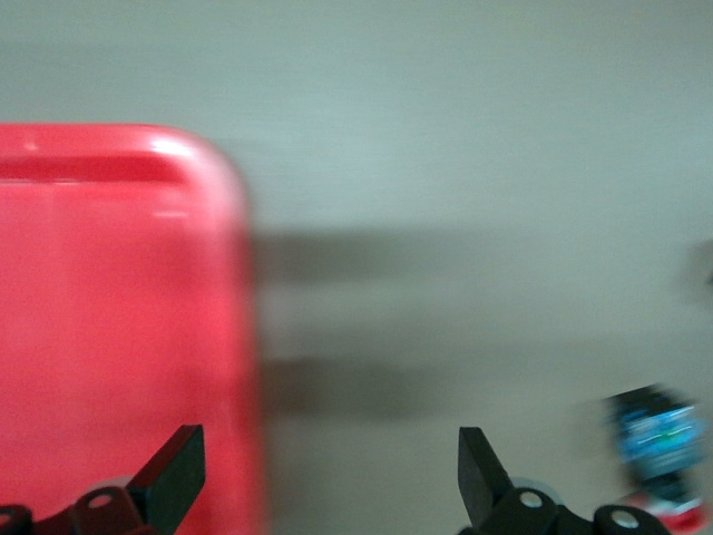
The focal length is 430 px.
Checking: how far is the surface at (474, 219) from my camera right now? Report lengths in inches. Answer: 10 in
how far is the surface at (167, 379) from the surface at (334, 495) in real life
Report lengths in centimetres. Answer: 12 cm
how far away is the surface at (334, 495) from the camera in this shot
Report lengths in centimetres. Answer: 26 cm
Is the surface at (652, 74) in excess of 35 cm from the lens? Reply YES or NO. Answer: NO
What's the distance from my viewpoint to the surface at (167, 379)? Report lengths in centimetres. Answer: 24 cm
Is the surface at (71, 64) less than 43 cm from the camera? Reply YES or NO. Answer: YES
